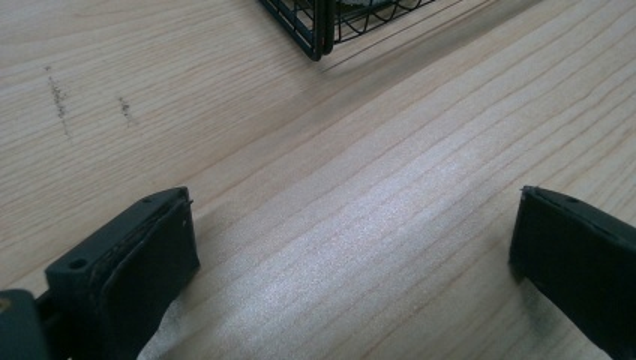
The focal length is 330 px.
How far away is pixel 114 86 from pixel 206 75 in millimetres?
36

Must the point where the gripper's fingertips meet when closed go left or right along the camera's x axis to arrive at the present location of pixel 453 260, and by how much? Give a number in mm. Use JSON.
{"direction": "right", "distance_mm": 31}

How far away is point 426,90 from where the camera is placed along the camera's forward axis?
12.5cm

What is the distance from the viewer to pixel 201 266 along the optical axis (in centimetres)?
9.6

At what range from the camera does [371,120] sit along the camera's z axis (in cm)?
11.9

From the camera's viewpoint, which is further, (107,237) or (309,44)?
(309,44)

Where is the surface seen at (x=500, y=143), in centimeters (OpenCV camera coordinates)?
(6.4, -1.3, 11.4)

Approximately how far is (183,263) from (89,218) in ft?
0.156

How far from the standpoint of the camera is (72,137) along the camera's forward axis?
0.117 metres

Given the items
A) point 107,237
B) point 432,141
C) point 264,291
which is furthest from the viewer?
point 432,141

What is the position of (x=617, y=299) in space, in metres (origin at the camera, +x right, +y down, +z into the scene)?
(0.056, 0.022, 0.061)

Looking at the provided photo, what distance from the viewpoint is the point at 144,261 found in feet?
0.214

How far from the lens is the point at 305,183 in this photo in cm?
10.8

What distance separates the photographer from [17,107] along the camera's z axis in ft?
0.402

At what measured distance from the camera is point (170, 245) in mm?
73

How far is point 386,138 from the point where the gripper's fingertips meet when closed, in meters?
0.027

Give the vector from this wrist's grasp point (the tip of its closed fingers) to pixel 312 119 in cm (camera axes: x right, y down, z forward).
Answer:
(-1.2, -3.0, 0.6)

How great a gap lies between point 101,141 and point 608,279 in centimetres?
14.8

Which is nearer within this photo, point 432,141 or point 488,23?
point 432,141

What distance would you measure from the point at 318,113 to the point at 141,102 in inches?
2.67

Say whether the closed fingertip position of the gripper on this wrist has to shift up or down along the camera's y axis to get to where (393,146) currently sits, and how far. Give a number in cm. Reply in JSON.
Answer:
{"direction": "up", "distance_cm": 1.9}

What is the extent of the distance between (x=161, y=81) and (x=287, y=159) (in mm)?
63

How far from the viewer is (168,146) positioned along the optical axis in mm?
115

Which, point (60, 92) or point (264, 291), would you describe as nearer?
point (264, 291)

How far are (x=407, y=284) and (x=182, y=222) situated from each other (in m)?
0.063

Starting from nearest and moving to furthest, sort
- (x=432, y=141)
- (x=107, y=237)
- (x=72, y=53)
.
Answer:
1. (x=107, y=237)
2. (x=432, y=141)
3. (x=72, y=53)

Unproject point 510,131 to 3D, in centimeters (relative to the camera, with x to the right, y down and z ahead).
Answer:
(6.9, -1.8, 11.7)
